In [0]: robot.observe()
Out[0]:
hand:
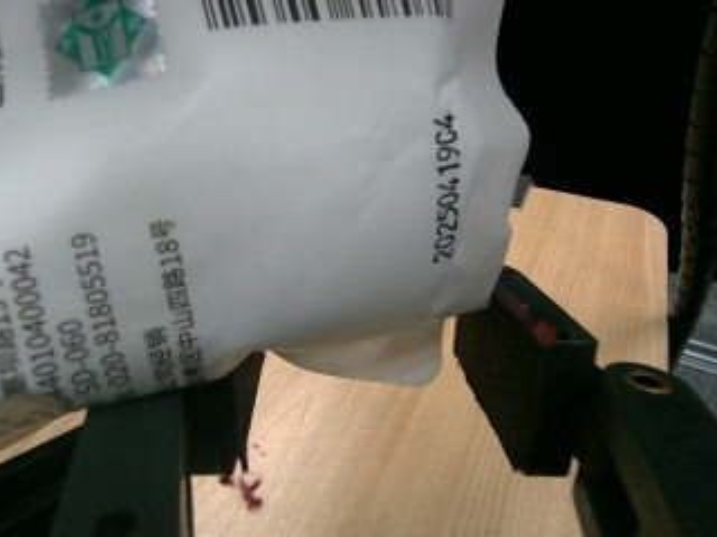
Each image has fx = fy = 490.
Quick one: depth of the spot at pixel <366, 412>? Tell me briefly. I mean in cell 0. 20.3 centimeters from the camera.
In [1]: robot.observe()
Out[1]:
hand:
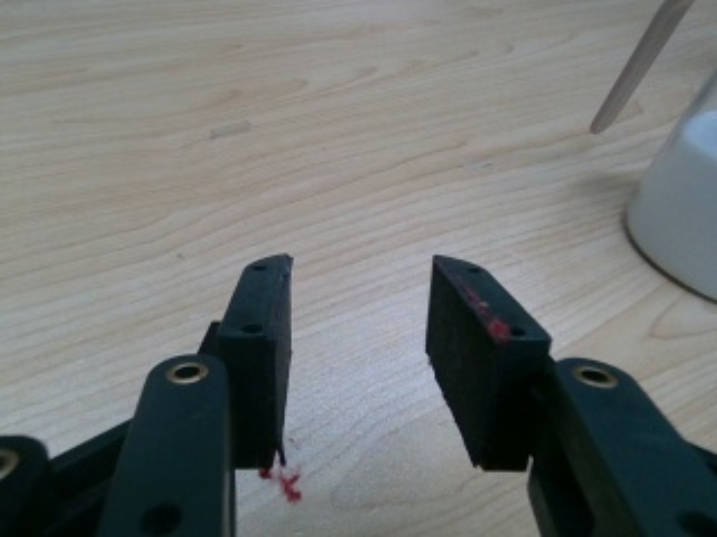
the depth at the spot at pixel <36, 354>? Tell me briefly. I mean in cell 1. It's roughly 14.4 centimeters from the lens.
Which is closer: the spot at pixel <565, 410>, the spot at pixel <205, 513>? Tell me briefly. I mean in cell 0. The closer one is the spot at pixel <565, 410>.
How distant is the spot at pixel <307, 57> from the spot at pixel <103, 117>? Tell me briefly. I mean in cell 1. Roughly 13.7 centimeters.
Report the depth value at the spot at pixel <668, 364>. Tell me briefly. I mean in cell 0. Roughly 24.8 centimeters from the viewpoint.
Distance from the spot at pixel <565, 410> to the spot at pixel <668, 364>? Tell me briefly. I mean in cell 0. I get 21.1 centimeters.
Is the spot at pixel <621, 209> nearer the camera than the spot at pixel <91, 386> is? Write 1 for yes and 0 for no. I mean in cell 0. 0
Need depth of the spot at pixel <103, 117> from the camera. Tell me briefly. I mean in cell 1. Around 24.1 centimeters.
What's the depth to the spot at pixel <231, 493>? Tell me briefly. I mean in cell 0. 17.4 centimeters from the camera.
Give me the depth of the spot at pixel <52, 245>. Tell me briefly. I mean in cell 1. 17.6 centimeters or so.
